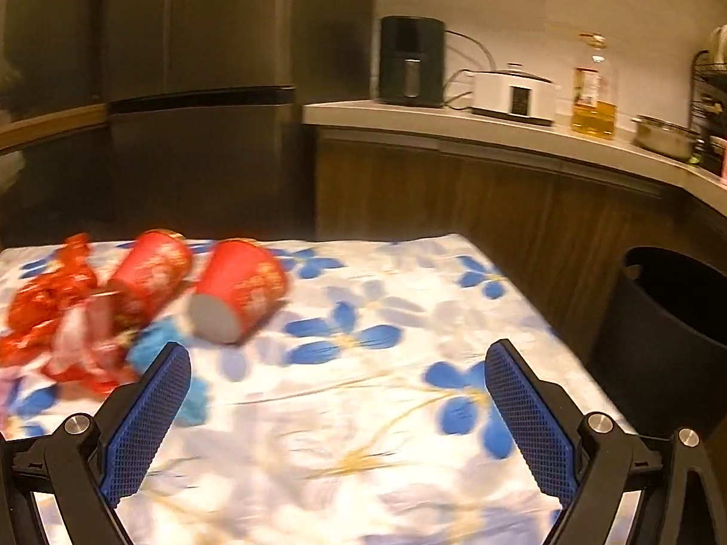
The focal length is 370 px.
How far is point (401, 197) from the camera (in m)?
0.908
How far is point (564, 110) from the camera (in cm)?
109.1
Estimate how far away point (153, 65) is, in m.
0.875
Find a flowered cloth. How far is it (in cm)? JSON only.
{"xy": [340, 474], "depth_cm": 18.7}
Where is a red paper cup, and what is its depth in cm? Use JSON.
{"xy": [241, 286], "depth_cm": 29.0}
